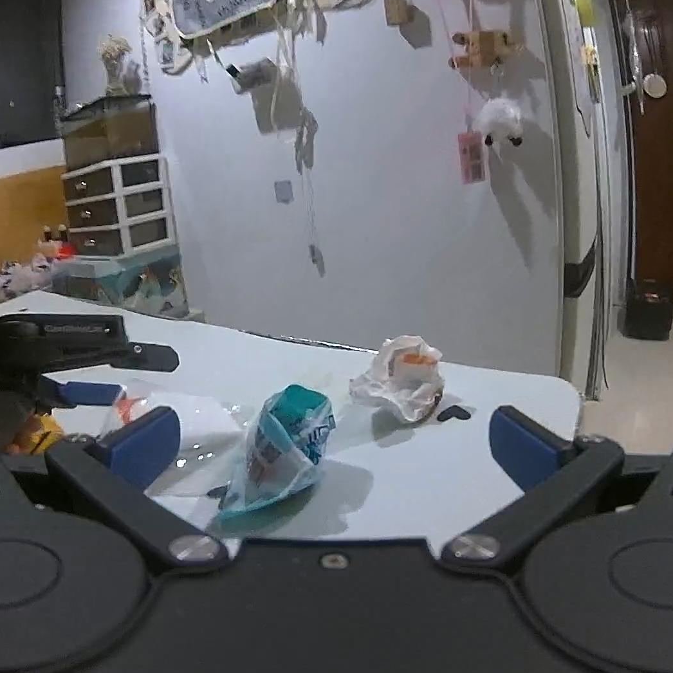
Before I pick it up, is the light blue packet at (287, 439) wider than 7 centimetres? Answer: No.
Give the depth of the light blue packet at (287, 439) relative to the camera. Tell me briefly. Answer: Depth: 29.0 centimetres.
